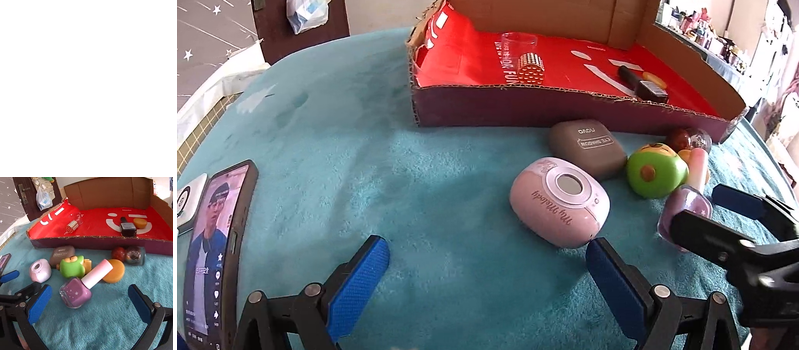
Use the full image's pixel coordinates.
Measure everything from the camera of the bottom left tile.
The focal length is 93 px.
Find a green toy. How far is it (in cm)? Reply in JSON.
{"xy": [72, 268], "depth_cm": 12.3}
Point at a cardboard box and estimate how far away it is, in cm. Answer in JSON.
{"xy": [119, 246], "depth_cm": 14.8}
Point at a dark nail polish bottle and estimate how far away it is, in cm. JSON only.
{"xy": [128, 227], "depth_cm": 17.6}
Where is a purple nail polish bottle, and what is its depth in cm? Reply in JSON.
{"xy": [77, 292], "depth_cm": 10.8}
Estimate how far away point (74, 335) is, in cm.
8.6
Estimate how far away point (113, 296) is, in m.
0.115
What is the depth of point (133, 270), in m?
0.135
